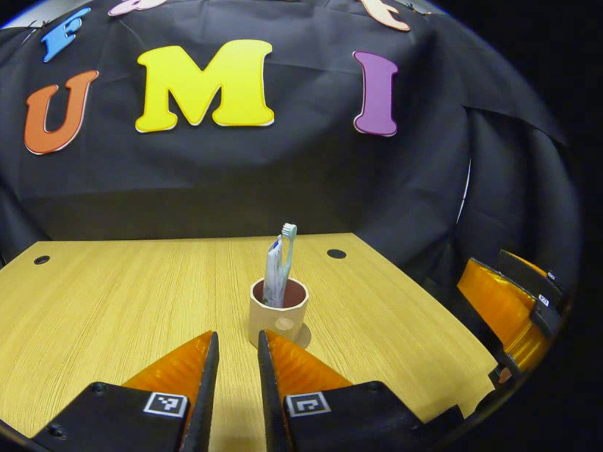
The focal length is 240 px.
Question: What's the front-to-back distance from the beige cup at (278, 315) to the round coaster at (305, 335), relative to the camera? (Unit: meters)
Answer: It's 0.07 metres farther away.

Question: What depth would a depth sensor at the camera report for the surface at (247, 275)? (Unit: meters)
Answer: I'd estimate 0.44 metres.

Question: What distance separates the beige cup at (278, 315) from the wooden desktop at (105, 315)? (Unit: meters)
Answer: It comes to 0.29 metres.

